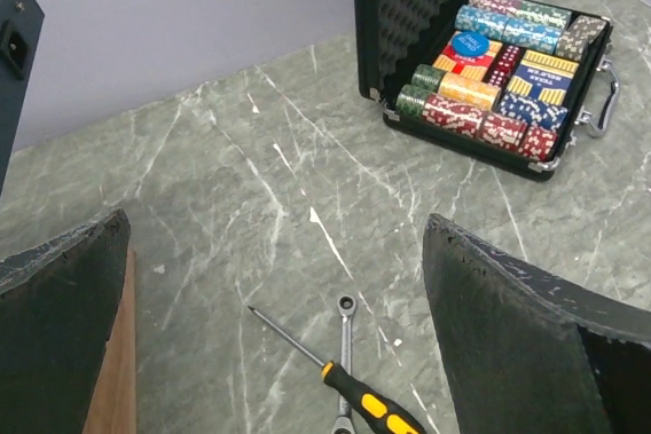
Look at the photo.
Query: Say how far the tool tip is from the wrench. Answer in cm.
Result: 37
